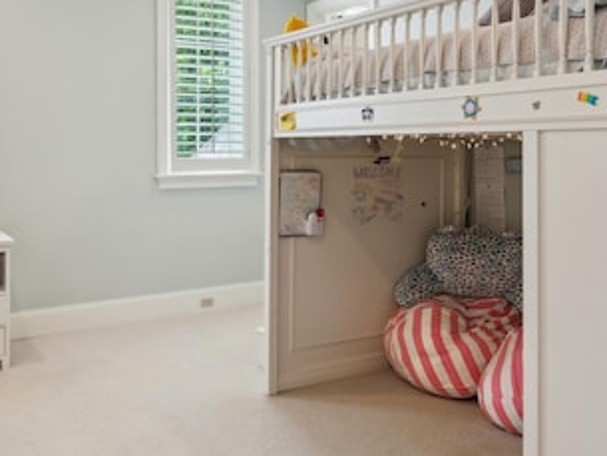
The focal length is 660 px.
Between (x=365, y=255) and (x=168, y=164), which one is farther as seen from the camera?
(x=168, y=164)

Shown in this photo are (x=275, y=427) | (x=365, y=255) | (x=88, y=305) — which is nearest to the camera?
(x=275, y=427)

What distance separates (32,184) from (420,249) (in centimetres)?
244

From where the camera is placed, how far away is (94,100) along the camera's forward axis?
4.24 meters

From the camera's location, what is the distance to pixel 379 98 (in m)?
2.58

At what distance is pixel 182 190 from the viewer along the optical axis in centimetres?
467

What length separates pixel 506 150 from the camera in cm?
375

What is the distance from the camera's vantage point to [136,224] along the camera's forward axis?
14.8 feet

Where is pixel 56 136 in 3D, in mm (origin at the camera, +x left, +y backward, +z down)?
(1602, -4129, -594)

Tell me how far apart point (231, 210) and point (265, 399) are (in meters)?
1.94

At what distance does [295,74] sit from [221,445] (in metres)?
1.67

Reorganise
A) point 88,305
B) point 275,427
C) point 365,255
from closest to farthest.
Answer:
point 275,427 → point 365,255 → point 88,305

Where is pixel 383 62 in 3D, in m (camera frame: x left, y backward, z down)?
(-0.32, -2.59, -0.66)

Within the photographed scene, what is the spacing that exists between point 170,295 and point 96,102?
1443mm

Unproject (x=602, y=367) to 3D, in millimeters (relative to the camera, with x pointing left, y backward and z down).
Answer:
(-794, -1860, 364)

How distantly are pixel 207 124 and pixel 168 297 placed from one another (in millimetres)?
1275

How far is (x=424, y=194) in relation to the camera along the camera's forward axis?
3835 millimetres

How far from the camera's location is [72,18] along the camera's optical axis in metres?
4.10

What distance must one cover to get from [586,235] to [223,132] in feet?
11.0

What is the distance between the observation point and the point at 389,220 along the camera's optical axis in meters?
3.70

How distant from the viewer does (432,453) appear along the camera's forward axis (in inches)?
107

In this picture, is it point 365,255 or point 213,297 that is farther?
point 213,297
